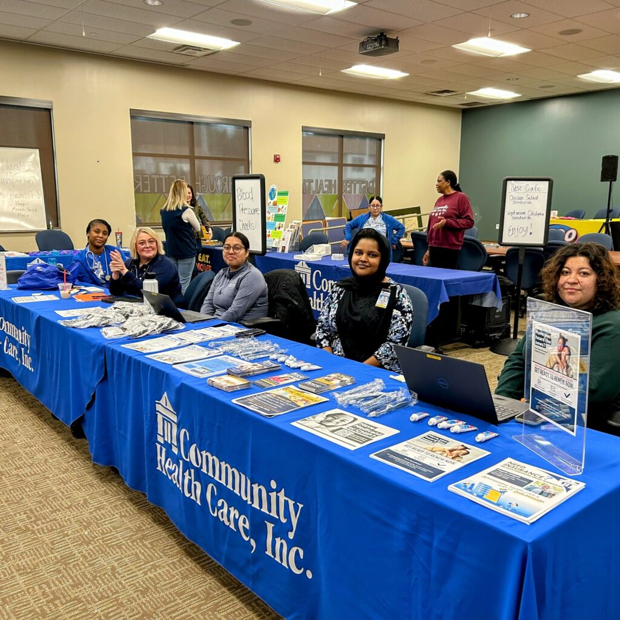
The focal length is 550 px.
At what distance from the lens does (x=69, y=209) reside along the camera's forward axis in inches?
290

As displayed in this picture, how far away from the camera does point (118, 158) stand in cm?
768

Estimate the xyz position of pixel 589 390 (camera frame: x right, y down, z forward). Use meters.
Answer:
(0.91, 0.26, 1.81)

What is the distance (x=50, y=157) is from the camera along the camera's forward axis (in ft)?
23.6

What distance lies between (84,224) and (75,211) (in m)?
0.21

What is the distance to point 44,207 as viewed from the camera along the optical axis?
721 centimetres

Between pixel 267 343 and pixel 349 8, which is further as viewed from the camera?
pixel 349 8

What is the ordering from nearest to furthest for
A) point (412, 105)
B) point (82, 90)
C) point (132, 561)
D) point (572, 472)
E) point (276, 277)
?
point (572, 472) → point (132, 561) → point (276, 277) → point (82, 90) → point (412, 105)

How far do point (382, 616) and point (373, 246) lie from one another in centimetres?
173

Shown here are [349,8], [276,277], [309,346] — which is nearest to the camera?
[309,346]

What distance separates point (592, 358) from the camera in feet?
5.90

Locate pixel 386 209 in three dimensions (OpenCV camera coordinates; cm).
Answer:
(156, -205, 1127)

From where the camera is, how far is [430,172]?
12.0 meters

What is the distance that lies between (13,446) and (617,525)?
3.01m

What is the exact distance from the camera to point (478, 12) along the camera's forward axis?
5543mm

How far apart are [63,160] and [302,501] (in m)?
6.98

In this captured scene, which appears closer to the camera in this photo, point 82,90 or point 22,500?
point 22,500

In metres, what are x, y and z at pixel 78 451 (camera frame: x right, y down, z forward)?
(-1.27, 0.78, 3.03)

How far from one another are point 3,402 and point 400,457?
3317 mm

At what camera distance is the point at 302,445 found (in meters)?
1.52

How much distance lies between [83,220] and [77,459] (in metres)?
5.32

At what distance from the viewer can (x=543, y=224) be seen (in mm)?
4598

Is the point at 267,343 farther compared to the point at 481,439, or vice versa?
the point at 267,343
